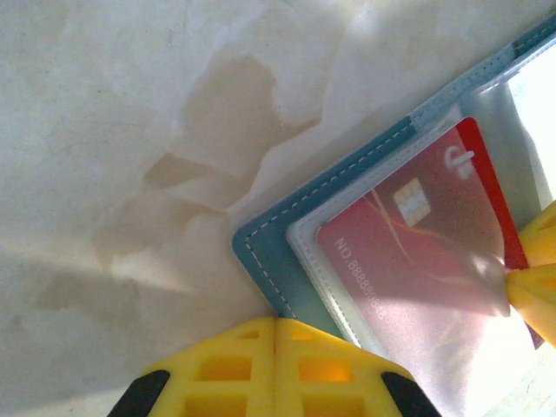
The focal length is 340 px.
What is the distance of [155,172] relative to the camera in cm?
7.9

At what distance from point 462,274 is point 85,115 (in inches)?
4.24

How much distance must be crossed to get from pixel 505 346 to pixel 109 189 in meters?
0.131

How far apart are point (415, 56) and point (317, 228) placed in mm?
57

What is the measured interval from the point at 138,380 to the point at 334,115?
0.075m

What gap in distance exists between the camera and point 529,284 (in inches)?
3.73

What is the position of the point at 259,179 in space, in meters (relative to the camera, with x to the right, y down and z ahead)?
(-0.003, -0.008, 0.087)

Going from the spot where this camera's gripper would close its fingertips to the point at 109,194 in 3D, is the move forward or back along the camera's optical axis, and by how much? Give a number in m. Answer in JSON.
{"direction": "back", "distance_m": 0.017}

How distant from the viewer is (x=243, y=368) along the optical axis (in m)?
0.073

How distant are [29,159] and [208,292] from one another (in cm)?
5.0

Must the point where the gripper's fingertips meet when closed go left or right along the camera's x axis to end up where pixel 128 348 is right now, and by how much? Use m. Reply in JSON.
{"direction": "left", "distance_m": 0.036}

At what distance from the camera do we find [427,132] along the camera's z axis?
0.093m

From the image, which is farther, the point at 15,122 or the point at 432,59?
the point at 432,59

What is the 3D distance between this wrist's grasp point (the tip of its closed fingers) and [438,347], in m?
0.050

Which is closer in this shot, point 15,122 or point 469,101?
point 15,122

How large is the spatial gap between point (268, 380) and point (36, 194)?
0.202 ft

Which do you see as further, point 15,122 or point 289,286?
point 289,286

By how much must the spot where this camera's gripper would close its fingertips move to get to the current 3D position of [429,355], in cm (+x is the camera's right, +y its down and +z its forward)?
(4.6, 0.9, 0.8)

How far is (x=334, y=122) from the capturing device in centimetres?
9.1

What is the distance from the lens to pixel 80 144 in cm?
7.4

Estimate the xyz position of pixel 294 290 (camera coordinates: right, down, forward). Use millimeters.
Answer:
(6, 21, 91)

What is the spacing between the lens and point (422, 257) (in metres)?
0.094

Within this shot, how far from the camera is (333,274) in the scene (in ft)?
0.285

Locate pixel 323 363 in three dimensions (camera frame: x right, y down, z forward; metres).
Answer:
(0.011, 0.032, 0.072)

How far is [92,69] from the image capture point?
72 millimetres
